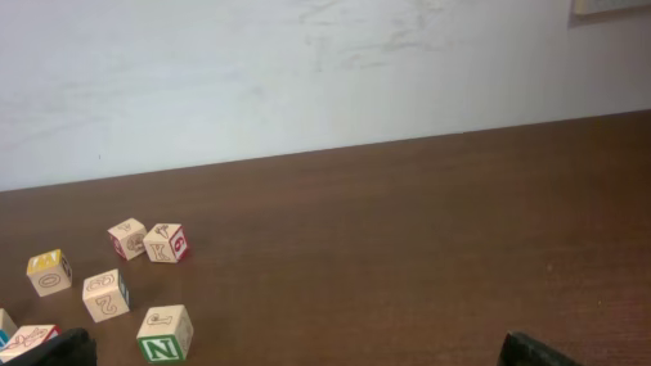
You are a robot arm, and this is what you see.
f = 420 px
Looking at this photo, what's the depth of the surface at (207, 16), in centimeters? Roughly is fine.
54 centimeters
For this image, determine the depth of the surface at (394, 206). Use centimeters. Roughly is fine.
47 centimeters
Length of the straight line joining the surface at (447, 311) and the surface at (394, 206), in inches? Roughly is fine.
6 inches
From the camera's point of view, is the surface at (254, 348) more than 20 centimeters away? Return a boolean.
True
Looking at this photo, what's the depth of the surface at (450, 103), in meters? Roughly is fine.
0.61 meters
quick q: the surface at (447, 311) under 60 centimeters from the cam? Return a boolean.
True
